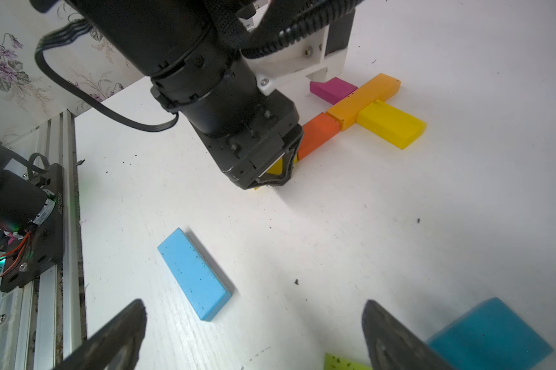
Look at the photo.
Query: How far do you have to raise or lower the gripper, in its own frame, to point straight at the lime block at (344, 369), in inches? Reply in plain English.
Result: Nudge it 2.7 inches down.
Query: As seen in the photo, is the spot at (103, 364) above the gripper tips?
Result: No.
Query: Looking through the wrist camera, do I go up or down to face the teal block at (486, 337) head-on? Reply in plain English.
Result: Should be down.
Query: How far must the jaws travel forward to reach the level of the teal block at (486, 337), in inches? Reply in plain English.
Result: About 0.7 inches along the axis.
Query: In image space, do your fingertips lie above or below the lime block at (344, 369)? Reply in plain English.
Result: The fingertips appear above the lime block at (344, 369) in the image.
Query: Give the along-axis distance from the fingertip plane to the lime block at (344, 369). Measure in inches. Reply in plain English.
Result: 0.5 inches more.
